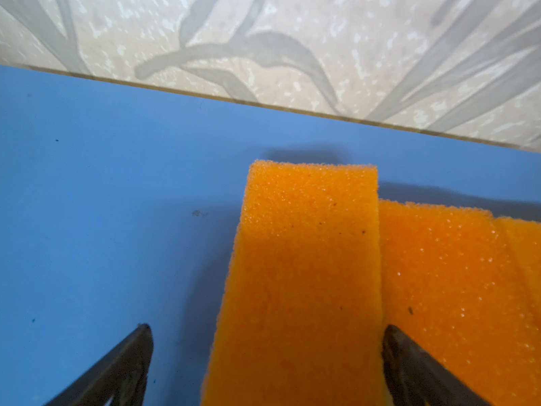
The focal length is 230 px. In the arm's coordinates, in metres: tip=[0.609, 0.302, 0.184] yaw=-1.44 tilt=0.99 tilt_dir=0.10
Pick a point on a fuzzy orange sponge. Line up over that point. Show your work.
Fuzzy orange sponge: at (309, 252)
Going straight down, the gripper lands at: (264, 336)
Error right in the picture ≈ 0.019 m
Error up in the picture ≈ 0.030 m
Picture right, in the arm's axes = (cos(yaw), sin(yaw)) = (cos(-1.44), sin(-1.44)) = (0.130, -0.991)
Picture up, in the arm's axes = (-sin(yaw), cos(yaw)) = (0.991, 0.130)
Move = error right × picture right + error up × picture up = 0.019 × (0.130, -0.991) + 0.030 × (0.991, 0.130) = (0.032, -0.015) m
Target = tip + move = (0.609, 0.302) + (0.032, -0.015) = (0.641, 0.287) m
Length of the move = √(0.032² + (-0.015)²) = 0.035 m
Lined up already (within 0.02 m)? 0.035 ≥ 0.02, so no
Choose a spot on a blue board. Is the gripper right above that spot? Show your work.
Blue board: at (97, 175)
Going straight down, the gripper lands at: (264, 336)
Error right in the picture ≈ -0.110 m
Error up in the picture ≈ 0.085 m
Picture right, in the arm's axes = (cos(yaw), sin(yaw)) = (cos(-1.44), sin(-1.44)) = (0.130, -0.991)
Picture up, in the arm's axes = (-sin(yaw), cos(yaw)) = (0.991, 0.130)
Move = error right × picture right + error up × picture up = -0.110 × (0.130, -0.991) + 0.085 × (0.991, 0.130) = (0.070, 0.120) m
Target = tip + move = (0.609, 0.302) + (0.070, 0.120) = (0.679, 0.422) m
Length of the move = √(0.070² + 0.120²) = 0.139 m
Lined up (within 0.02 m)? 0.139 ≥ 0.02, so no
